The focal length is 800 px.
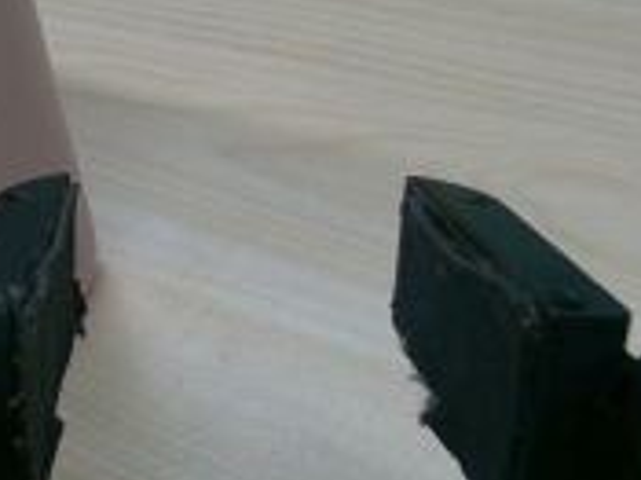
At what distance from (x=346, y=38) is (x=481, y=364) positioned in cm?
21.9

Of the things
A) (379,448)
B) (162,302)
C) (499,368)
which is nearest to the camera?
(499,368)

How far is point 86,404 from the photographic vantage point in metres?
0.19

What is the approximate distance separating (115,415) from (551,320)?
0.14 m

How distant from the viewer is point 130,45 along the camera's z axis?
0.928 feet

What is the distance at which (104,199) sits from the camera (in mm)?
235

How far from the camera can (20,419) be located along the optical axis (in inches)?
2.77

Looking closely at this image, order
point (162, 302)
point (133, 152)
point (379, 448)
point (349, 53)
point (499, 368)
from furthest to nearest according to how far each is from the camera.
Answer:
1. point (349, 53)
2. point (133, 152)
3. point (162, 302)
4. point (379, 448)
5. point (499, 368)

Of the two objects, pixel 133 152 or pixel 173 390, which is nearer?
pixel 173 390

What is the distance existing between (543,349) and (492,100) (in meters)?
0.20

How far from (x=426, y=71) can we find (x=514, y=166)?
0.05 metres

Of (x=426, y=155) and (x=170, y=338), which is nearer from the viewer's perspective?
(x=170, y=338)

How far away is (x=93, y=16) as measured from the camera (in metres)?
0.29

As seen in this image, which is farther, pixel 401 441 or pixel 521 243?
pixel 401 441

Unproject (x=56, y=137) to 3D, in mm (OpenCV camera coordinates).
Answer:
(-59, -23, 170)

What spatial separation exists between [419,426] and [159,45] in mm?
165

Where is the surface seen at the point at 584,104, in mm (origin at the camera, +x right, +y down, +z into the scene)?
(80, -43, 264)

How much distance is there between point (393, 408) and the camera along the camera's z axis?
19.6 centimetres

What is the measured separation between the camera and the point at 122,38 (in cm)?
28.5

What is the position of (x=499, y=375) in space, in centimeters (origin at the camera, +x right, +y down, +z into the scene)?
(1.6, 1.2, 7.9)

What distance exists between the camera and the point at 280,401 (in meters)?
0.20

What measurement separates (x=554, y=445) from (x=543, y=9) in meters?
0.25

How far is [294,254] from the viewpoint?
22.4cm
